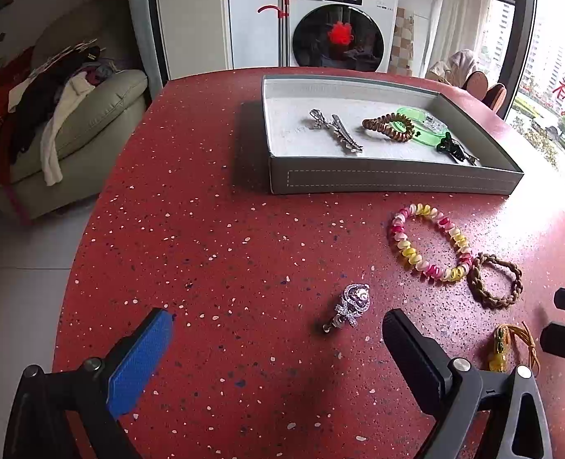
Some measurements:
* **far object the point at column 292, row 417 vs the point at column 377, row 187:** The point at column 377, row 187.
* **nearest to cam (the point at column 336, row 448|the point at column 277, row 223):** The point at column 336, row 448.
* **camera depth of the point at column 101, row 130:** 67.7cm.
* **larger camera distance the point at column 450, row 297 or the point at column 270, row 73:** The point at column 270, row 73.
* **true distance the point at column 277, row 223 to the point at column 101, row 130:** 86.9cm.
